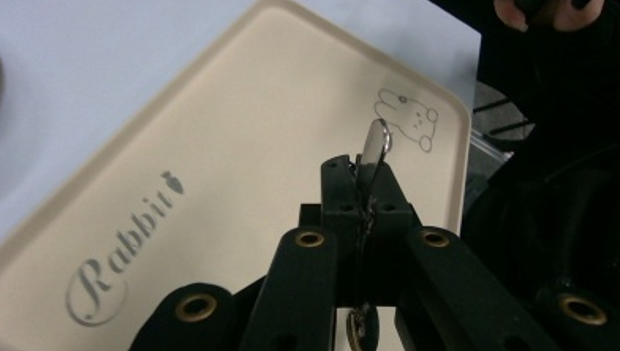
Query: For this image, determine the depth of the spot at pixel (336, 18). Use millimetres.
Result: It's roughly 412 mm from the lens.
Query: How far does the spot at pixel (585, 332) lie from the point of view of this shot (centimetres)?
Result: I'd estimate 5 cm.
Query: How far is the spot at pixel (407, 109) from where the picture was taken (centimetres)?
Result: Somewhere near 36 cm.
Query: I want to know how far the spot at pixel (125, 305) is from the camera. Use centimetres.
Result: Approximately 19 cm.
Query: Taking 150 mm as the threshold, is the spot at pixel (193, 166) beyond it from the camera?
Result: yes
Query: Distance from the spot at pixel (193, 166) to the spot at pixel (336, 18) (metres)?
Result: About 0.27 m apart.
